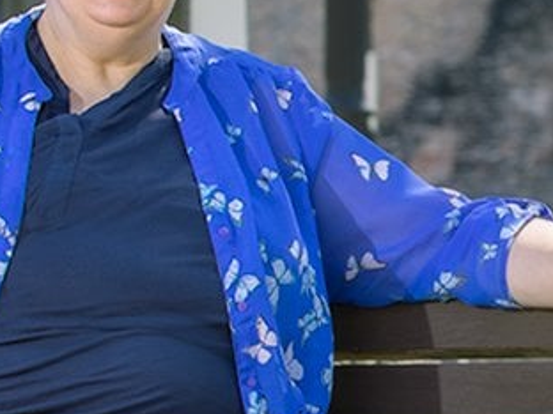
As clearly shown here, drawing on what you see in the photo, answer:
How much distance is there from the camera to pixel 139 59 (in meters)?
3.49

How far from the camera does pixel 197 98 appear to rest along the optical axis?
11.3 feet

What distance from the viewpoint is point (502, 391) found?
3406mm

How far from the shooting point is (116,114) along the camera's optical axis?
346 cm

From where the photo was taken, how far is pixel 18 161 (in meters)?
3.39

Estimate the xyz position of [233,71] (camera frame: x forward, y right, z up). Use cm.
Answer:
(351, -5, 15)

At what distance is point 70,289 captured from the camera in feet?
11.0

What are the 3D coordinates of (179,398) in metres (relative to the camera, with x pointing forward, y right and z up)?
(3.29, -0.10, -0.20)

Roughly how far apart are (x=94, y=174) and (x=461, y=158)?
18.9 m

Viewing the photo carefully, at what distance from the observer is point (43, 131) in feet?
11.3

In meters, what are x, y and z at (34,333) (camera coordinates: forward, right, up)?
(3.34, -0.25, -0.13)

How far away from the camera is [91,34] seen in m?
3.45

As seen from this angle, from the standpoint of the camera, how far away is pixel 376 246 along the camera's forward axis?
11.4ft
